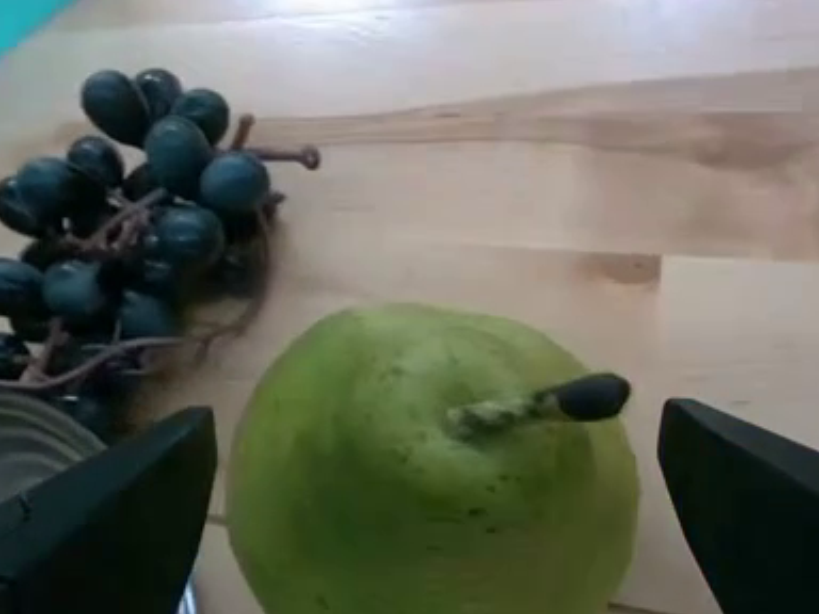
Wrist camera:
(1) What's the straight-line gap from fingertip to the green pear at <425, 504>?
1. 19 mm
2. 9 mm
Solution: 1
